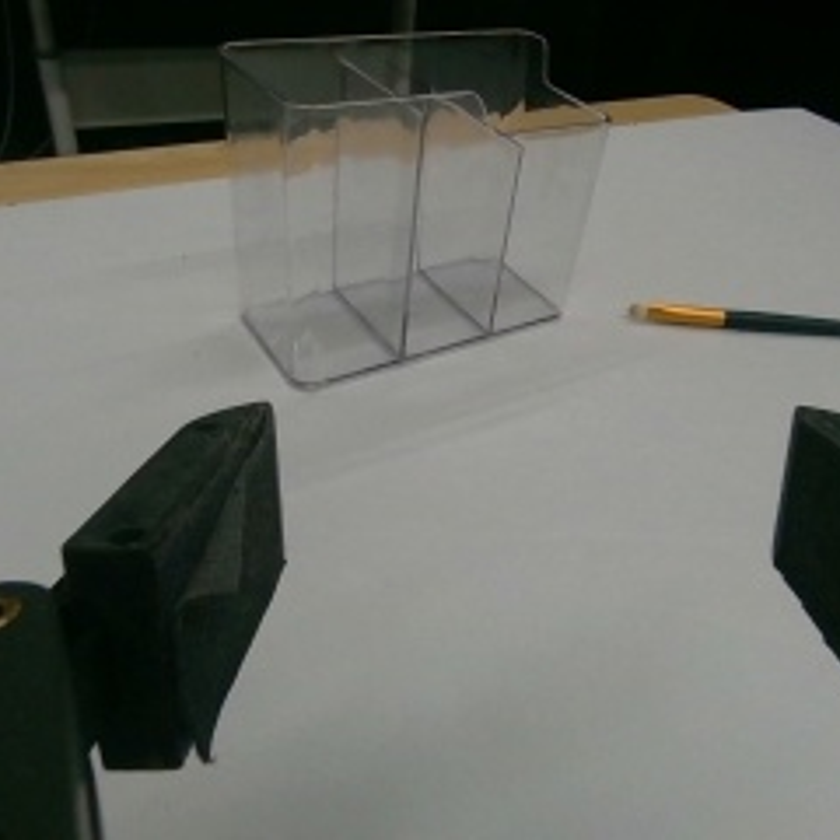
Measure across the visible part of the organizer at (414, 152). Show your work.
Real span ≈ 13.1 cm
Edges: (237, 217), (590, 197)
Span in pixels = √((590 - 237)² + (217 - 197)²) = 354 px
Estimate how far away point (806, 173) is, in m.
0.513
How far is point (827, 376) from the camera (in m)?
0.324
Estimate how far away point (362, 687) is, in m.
0.187
